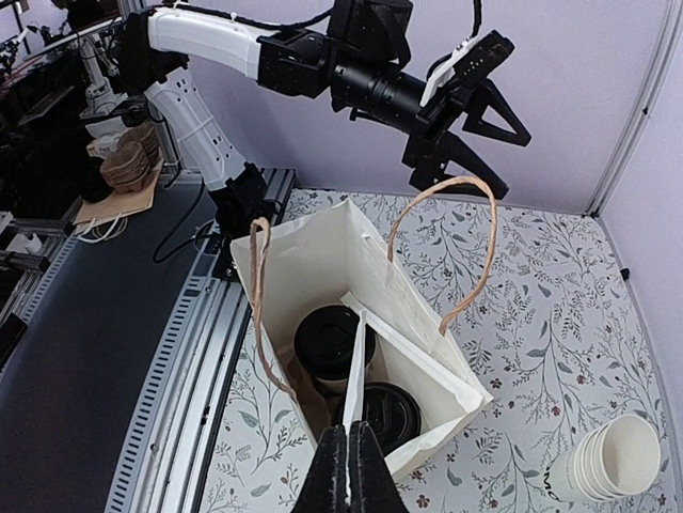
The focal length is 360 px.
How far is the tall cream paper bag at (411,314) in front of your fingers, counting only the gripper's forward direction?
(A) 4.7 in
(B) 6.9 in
B
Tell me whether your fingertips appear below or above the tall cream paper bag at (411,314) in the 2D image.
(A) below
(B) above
A
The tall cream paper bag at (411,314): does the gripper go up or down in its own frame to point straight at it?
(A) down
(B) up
A
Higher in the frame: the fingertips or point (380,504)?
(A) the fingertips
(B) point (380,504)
A
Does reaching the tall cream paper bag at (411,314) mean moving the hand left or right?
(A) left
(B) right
B
